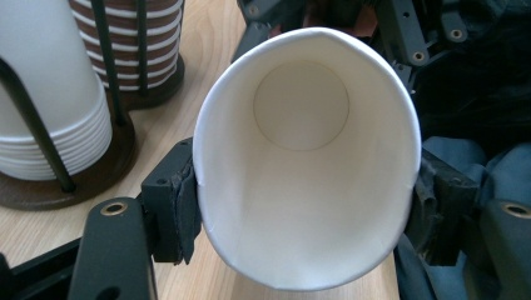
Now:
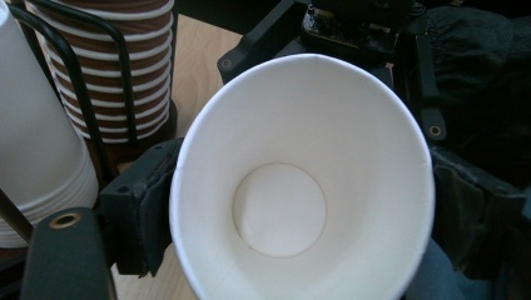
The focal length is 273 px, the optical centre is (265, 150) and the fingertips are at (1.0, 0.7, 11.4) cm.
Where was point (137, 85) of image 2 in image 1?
[150, 29]
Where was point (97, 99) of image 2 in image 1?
[113, 42]
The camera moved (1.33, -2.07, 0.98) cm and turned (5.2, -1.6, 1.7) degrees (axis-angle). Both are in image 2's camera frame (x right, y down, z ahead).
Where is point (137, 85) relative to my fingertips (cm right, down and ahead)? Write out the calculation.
Same point in image 1: (150, 29)
Lens distortion: small
Corrected for the turn = (150, 29) rotated by (-5.2, 1.6, -1.7) degrees = (160, 62)
Disparity in x = 160 - 137 = 23 px
Pixels from centre = 160 - 265 = -105 px
Depth = (focal length * move right - pixels from centre * move ahead) / disparity = (273 * 1.33 - (-105) * 0.98) / 23 = (363.09 - (-102.9)) / 23 = 465.99 / 23 = 20.3 cm
Right of the camera = (x - centre x) * depth / focal length = (137 - 265) * 20.3 / 273 = -9.5 cm
Down from the camera = (y - centre y) * depth / focal length = (85 - 150) * 20.3 / 273 = -4.8 cm
From the fingertips = (right, down, depth) - fingertips = (-9.5, -4.8, 20.3) - (1.0, 0.7, 11.4) = (-10.5, -5.5, 8.9) cm
Would the fingertips close on that exact spot? no
